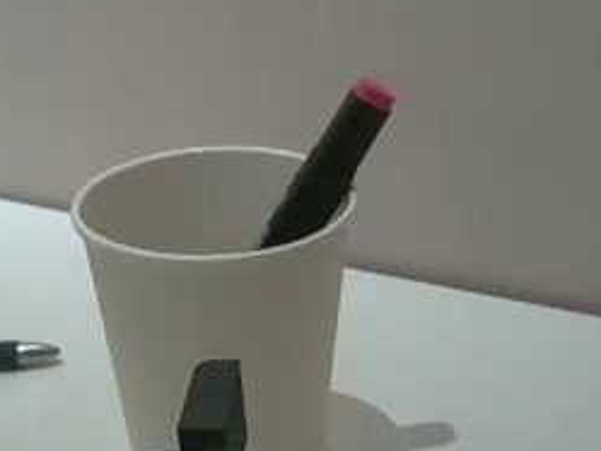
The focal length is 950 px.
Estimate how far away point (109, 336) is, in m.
0.285
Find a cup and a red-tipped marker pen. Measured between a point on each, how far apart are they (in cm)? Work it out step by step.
Cup: pixel (170, 223), depth ~ 32.7 cm
Red-tipped marker pen: pixel (314, 196), depth ~ 29.5 cm
Offset across the image ~ 5.3 cm
Depth offset = 32.7 - 29.5 = 3.2 cm
Total distance = sqrt(offset across the image**2 + depth offset**2) = sqrt(5.3**2 + 3.2**2) = 6.2 cm
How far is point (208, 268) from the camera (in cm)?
25.4
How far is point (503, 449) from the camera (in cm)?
35.9
